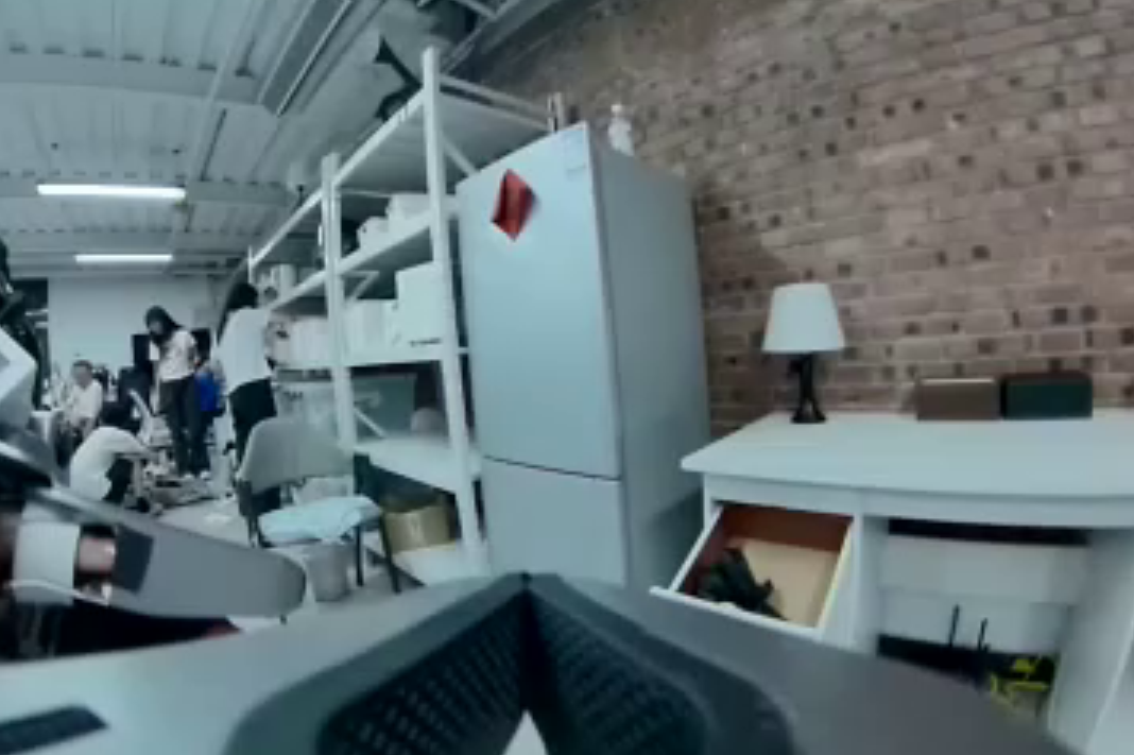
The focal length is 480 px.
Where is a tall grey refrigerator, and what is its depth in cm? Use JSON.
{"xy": [584, 297], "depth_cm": 112.5}
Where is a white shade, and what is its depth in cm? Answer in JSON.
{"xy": [804, 310], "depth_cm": 113.6}
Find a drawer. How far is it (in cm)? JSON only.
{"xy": [797, 552], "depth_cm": 91.1}
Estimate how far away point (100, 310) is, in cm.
421.4
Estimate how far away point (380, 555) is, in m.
2.15
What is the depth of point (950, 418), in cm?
94.2
